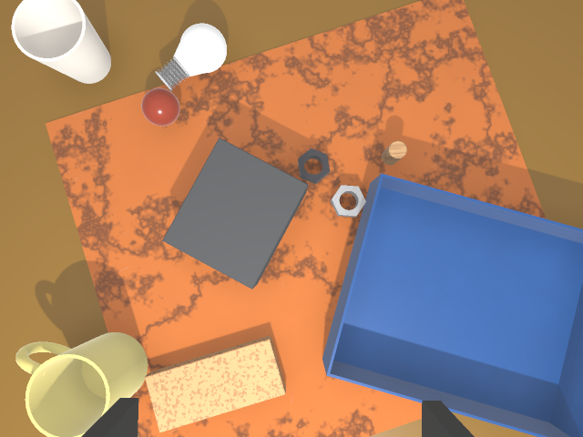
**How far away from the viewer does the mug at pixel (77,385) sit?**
Depth: 44.1 cm.

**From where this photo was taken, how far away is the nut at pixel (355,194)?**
The depth is 45.6 cm.

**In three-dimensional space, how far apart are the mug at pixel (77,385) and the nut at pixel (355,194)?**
approx 35.3 cm

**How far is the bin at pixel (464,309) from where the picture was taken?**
The camera is 45.9 cm from the bin at pixel (464,309).

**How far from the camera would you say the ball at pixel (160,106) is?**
44.0 cm from the camera.

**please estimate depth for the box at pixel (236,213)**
Close to 40.8 cm.

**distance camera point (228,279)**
The camera is 46.5 cm from point (228,279).

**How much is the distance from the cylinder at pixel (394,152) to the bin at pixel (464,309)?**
They're about 18.6 cm apart.

